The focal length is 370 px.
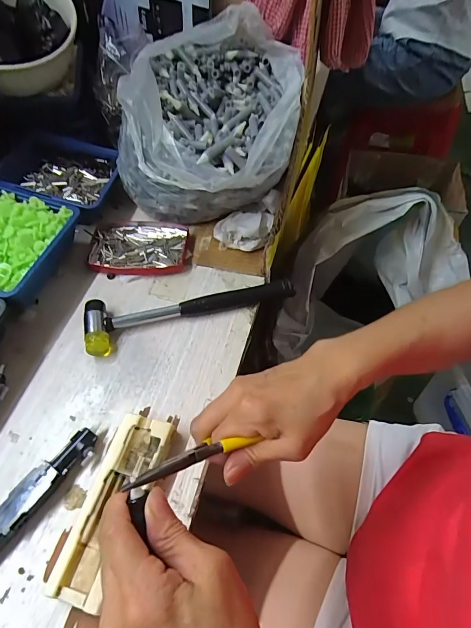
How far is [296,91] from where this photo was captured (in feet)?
1.38

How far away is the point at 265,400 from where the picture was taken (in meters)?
0.23

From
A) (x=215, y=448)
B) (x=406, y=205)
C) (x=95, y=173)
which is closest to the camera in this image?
(x=215, y=448)

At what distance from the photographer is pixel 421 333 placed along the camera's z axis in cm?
29.0

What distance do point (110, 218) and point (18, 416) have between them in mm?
302

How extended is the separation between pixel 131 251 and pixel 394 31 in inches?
38.58

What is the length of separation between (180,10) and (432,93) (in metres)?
0.83

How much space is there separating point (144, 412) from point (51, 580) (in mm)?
141

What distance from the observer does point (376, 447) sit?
1.354ft

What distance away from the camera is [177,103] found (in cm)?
44.0

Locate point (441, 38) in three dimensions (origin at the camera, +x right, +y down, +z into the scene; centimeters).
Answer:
(49.5, -66.0, 90.5)

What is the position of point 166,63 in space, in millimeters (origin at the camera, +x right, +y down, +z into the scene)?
(-88, -318, 479)

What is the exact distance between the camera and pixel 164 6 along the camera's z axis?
51.6 cm

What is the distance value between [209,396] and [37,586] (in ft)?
0.64

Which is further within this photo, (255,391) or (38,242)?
(38,242)

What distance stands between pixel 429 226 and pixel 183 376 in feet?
1.62

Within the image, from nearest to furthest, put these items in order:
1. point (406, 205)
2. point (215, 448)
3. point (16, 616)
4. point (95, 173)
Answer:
point (215, 448) < point (16, 616) < point (95, 173) < point (406, 205)

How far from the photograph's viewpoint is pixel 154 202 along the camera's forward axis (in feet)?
1.53

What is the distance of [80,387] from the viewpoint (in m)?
0.37

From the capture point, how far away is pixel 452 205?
3.133ft

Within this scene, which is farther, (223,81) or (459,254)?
(459,254)

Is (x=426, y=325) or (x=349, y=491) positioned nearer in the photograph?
(x=426, y=325)

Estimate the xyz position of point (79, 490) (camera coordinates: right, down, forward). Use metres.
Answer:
(-0.133, 0.150, 0.309)
